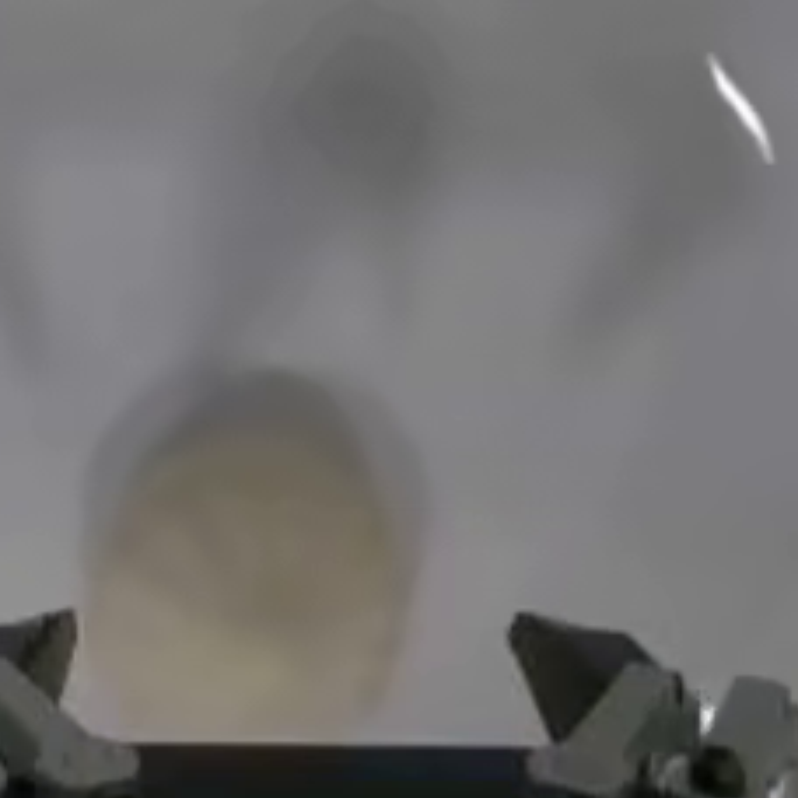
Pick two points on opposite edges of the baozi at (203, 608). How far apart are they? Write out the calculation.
Physical size ≈ 8.6 cm
Opposite edges: (91, 668), (391, 509)
Size in the image = sqrt((391 - 91)^2 + (668 - 509)^2) = 340 px
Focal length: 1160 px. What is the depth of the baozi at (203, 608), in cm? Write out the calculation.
Distance = focal length * physical size / size in the image = 1160 * 8.6 / 340 = 29.3 cm
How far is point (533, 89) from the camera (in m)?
0.294
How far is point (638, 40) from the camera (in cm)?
29.3
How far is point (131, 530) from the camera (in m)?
0.291
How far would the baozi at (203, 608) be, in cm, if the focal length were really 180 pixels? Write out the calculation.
Distance = focal length * physical size / size in the image = 180 * 8.6 / 340 = 4.6 cm
